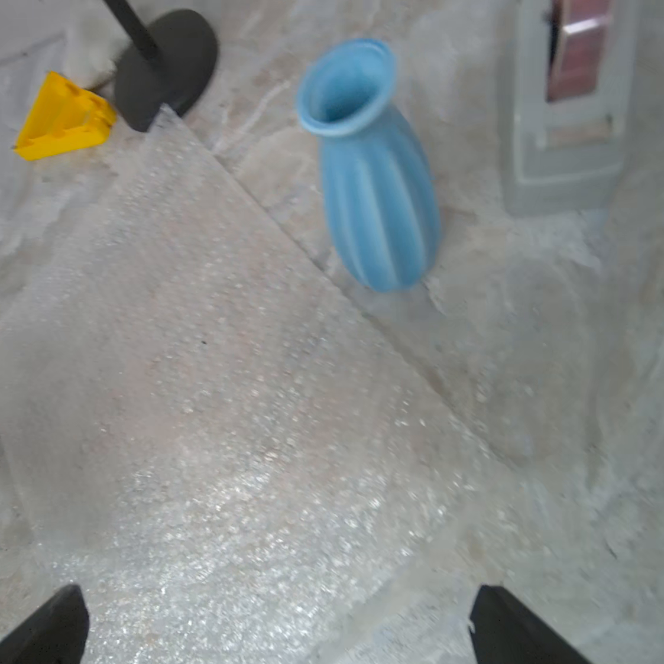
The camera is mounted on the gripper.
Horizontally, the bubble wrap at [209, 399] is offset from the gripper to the left.
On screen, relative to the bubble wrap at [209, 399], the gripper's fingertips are lower.
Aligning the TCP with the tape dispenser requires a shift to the right.
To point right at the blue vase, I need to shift 2 inches to the right and 3 inches up.
